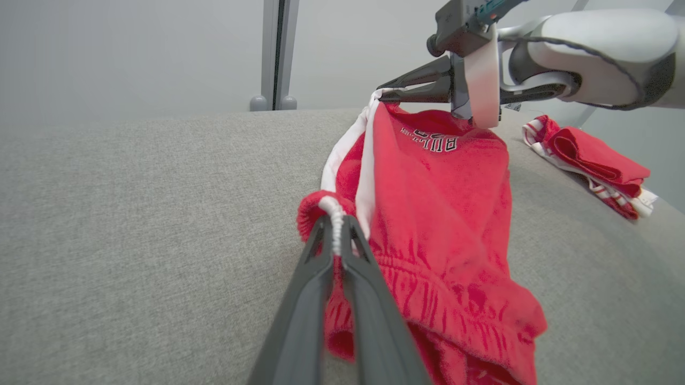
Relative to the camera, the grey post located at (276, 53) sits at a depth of 57.0 cm.
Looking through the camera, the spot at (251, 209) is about 17.8 cm away.
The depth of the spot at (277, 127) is 27.9 cm.
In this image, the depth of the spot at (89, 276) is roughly 12.6 cm.
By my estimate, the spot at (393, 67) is 71.5 cm from the camera.
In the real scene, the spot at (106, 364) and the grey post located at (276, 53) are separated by 61.6 cm, point to point.
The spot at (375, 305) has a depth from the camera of 6.6 cm.
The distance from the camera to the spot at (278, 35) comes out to 54.9 cm.
